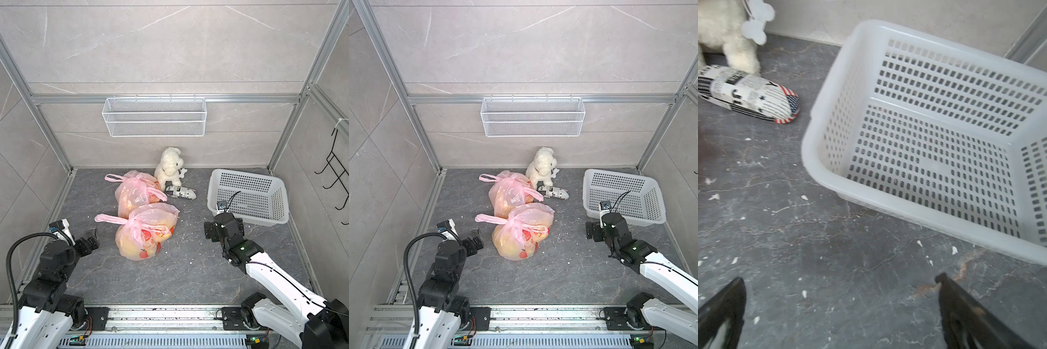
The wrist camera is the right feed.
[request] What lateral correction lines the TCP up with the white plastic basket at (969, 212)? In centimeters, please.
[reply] right: 17 centimeters
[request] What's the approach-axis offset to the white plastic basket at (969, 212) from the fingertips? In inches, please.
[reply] 6 inches
